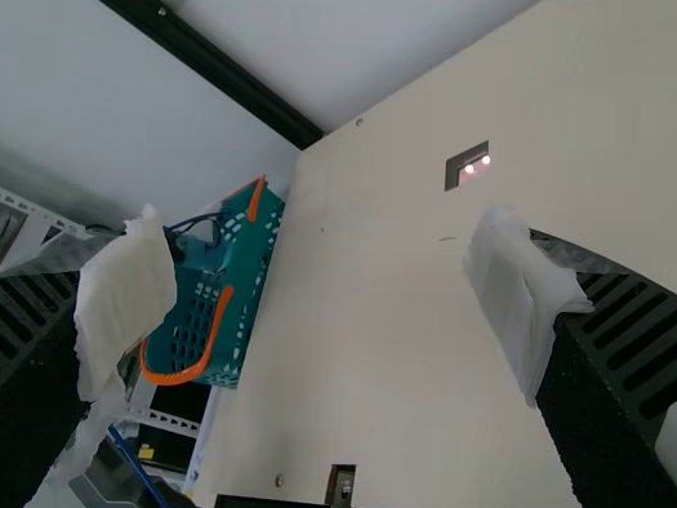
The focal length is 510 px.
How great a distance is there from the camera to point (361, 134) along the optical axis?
32.58 inches

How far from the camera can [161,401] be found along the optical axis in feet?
4.540

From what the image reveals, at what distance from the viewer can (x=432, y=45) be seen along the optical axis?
0.772 metres

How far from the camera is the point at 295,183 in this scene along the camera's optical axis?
0.925m

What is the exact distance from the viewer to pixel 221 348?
78.5cm

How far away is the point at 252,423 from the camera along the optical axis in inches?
27.29

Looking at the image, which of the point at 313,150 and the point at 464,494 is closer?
the point at 464,494

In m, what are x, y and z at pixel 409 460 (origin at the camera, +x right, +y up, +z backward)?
(0.067, -0.194, -0.475)

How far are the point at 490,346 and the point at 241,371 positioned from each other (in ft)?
1.412

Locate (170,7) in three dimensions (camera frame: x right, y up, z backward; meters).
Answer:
(-0.266, 0.393, -0.800)

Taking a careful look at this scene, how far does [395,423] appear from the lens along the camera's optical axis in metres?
0.509

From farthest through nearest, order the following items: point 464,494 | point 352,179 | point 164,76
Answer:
point 164,76
point 352,179
point 464,494

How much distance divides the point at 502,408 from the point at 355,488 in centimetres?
18.0

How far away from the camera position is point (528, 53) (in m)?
0.608

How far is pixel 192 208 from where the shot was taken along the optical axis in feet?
4.268

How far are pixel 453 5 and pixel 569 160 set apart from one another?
348 mm

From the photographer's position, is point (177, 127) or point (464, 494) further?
point (177, 127)

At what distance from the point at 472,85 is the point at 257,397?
51.6 cm

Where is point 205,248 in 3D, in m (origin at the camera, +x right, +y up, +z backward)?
(-0.275, 0.012, -1.059)

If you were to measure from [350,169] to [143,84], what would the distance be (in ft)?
1.487

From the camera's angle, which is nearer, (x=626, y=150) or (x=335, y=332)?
(x=626, y=150)

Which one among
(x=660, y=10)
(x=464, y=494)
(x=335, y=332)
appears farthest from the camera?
(x=335, y=332)

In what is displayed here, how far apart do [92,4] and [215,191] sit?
486 mm
